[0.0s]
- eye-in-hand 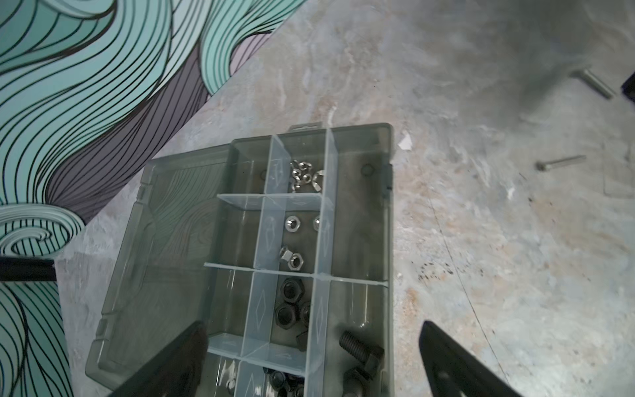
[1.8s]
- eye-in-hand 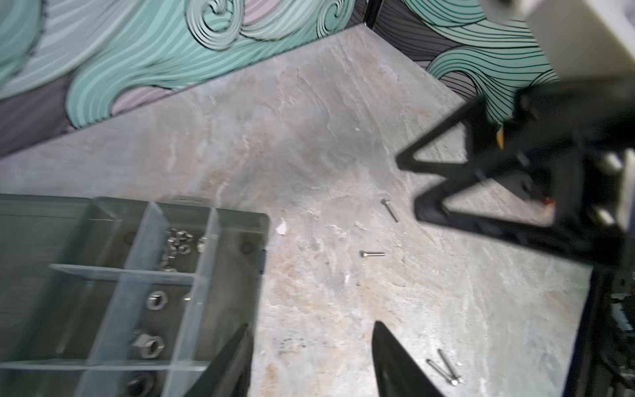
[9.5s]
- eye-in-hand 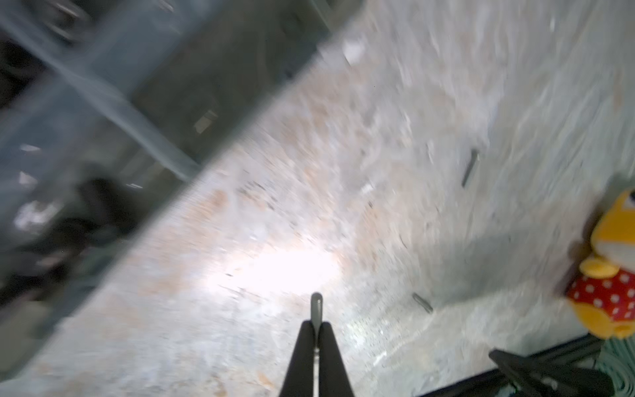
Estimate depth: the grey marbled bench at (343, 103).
approx. 7.7 in
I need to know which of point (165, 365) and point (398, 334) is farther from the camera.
point (398, 334)
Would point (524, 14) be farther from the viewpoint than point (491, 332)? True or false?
false
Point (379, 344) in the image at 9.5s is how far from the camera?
approx. 10.8 in
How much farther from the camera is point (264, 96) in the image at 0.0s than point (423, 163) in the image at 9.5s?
4.8 in
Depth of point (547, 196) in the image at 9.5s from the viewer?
approx. 11.7 in
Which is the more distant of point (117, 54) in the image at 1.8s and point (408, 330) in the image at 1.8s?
point (117, 54) in the image at 1.8s
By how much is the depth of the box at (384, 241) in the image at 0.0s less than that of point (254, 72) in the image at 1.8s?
8.4 in
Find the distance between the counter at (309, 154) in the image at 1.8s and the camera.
approx. 14.9 in
